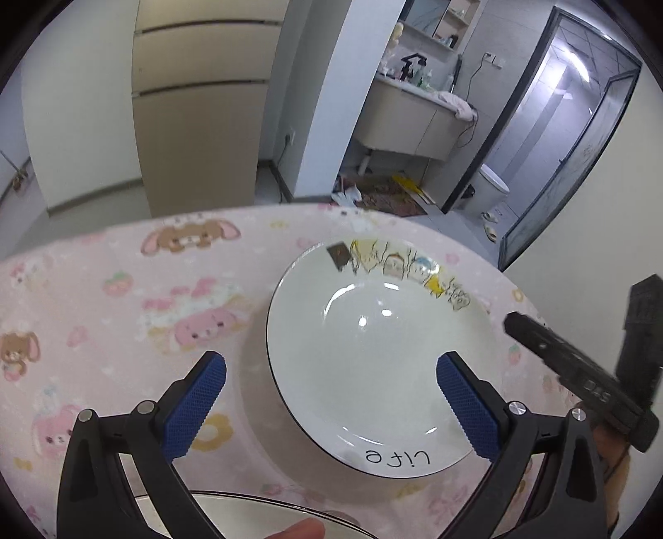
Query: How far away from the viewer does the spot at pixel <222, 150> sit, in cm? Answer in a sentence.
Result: Measured from the camera, the spot at pixel <222, 150> is 88 centimetres away.
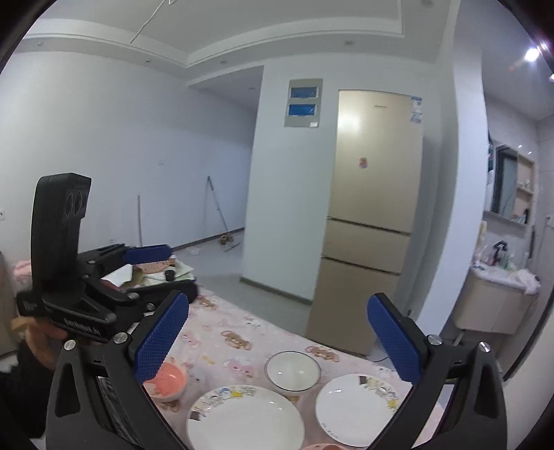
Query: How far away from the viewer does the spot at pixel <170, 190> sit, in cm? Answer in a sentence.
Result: Measured from the camera, the spot at pixel <170, 190> is 256 centimetres away.
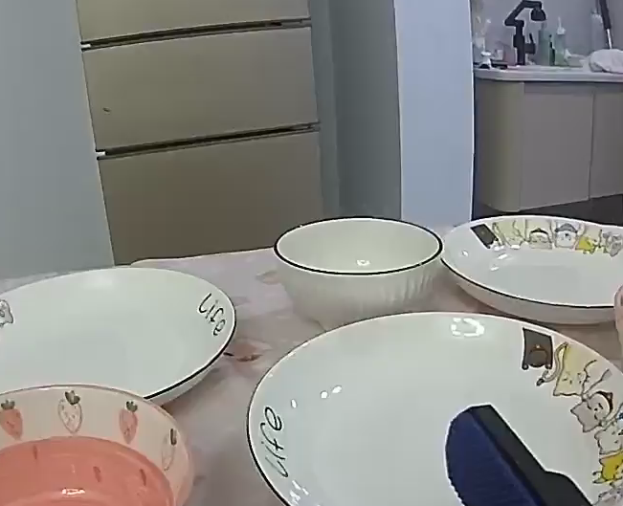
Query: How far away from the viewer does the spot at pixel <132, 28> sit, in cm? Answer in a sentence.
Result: Measured from the camera, the spot at pixel <132, 28> is 116 centimetres away.
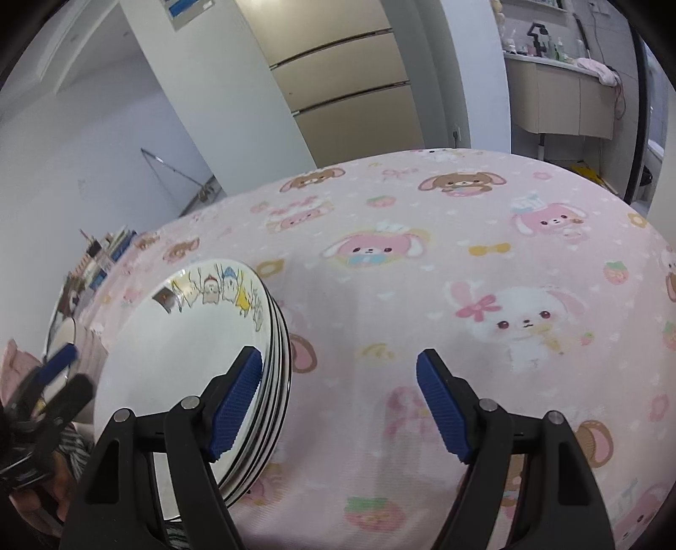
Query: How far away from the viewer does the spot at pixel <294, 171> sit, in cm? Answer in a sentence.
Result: Measured from the camera, the spot at pixel <294, 171> is 173 centimetres away.
